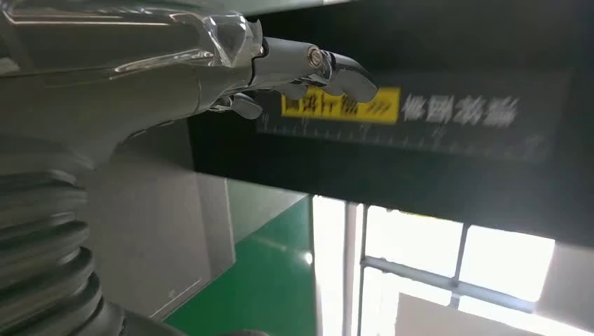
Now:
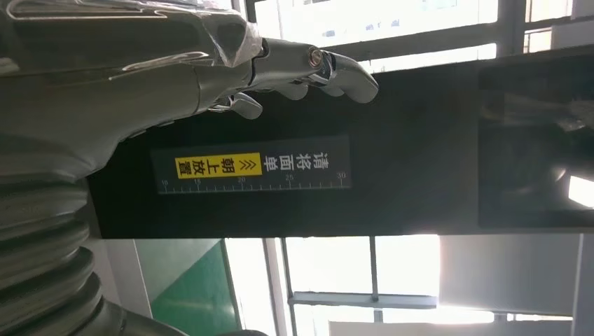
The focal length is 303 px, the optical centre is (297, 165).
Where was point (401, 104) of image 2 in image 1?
out of view
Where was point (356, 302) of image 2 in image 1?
[433, 281]
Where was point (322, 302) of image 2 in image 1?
[396, 272]
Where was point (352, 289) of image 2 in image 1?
[429, 268]
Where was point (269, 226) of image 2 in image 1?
[389, 195]
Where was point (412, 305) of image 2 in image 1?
[499, 303]
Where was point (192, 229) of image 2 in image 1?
[289, 180]
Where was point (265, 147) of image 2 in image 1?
[410, 83]
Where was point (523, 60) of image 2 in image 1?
out of view
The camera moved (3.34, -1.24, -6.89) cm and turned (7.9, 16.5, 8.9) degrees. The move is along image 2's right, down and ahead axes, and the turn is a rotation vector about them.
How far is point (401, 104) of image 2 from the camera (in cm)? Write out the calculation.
In image 1: out of view, so can't triangulate
Estimated depth ≈ 22.9 cm
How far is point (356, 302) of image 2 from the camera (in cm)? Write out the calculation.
In image 1: (433, 281)
Lens distortion: small
Without the rotation = (433, 281) rotated by (-7.9, -16.5, -8.9) degrees = (361, 303)
Disparity in x = 361 - 356 = 5 px, too small to triangulate
Estimated depth ≈ 275.9 cm
